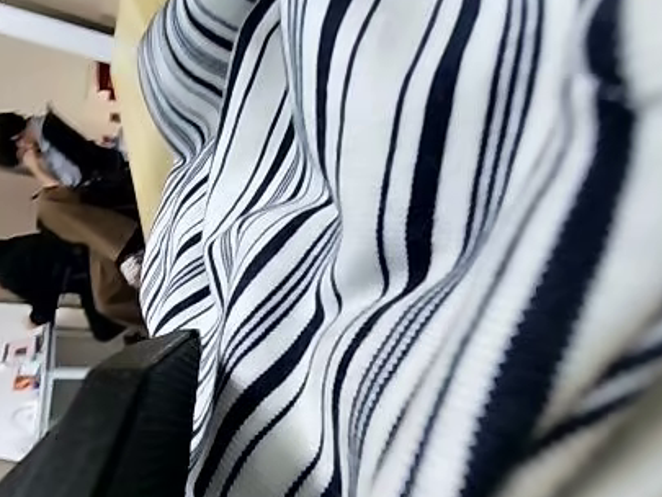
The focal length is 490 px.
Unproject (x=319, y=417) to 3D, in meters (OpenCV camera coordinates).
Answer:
(-0.002, 0.028, 0.078)

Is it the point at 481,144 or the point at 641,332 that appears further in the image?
the point at 481,144

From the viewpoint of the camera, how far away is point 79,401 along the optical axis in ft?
0.214

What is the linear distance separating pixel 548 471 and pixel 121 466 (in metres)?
0.048

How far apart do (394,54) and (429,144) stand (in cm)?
1.6

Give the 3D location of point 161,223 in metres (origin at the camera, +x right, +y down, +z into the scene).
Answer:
(-0.065, -0.010, 0.188)

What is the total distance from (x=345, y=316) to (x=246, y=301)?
37 millimetres

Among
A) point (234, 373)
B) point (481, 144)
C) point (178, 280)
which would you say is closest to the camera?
point (481, 144)

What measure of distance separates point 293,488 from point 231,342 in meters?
0.040

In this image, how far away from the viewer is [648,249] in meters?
0.050

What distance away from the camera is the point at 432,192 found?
0.247ft

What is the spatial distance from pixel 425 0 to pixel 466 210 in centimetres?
3.2

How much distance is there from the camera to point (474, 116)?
0.072 meters

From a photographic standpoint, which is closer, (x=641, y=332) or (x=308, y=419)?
(x=641, y=332)

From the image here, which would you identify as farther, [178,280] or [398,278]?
[178,280]

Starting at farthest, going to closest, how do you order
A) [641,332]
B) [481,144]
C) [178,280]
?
[178,280] → [481,144] → [641,332]

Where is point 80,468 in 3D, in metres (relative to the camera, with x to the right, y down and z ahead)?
(-0.030, 0.026, 0.055)

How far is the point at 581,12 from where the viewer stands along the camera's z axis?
64mm

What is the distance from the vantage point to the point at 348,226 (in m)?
0.086

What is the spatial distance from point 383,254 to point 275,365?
0.031 metres

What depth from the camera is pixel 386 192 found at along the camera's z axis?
80 millimetres

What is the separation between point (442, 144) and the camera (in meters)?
0.075

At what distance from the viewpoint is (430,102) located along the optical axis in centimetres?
7.7
